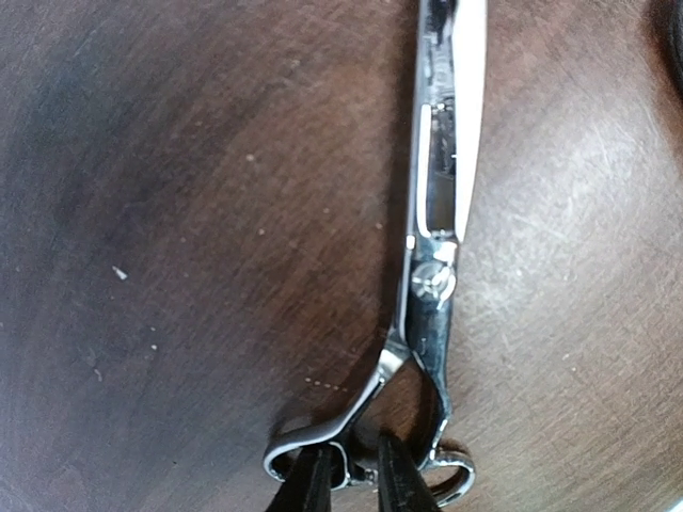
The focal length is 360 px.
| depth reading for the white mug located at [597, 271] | not found |
| Euclidean distance the table located at [160, 213] to pixel [273, 293] | 1.3 inches |
| pixel [145, 425]–pixel [347, 267] distance | 3.3 inches |
| loose scissors (x, y) | [438, 288] |
